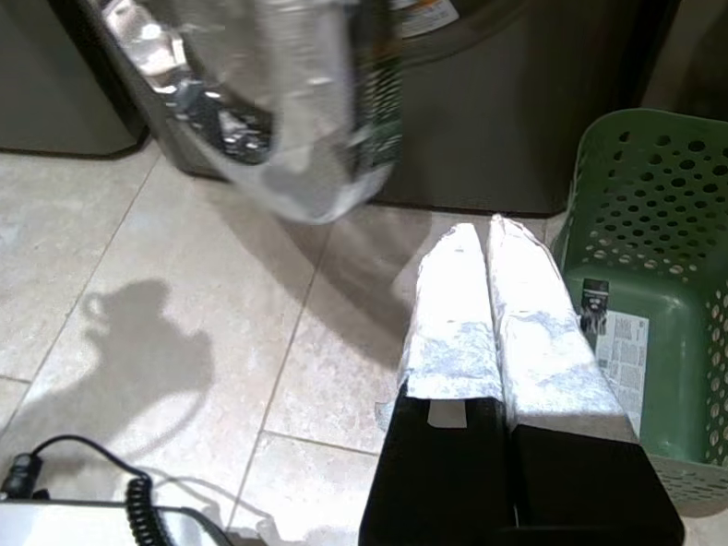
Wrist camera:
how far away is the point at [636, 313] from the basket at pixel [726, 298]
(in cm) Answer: 12.9 cm
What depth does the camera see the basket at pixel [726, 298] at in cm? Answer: 76.4 cm
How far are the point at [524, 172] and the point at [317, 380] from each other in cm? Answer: 42.0 cm
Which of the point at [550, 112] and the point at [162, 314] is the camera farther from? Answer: The point at [162, 314]
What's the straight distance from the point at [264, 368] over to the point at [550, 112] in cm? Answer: 52.6 cm
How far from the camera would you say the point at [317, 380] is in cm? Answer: 85.2 cm
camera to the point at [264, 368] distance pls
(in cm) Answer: 86.9 cm
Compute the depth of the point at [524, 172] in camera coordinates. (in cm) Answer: 84.5 cm
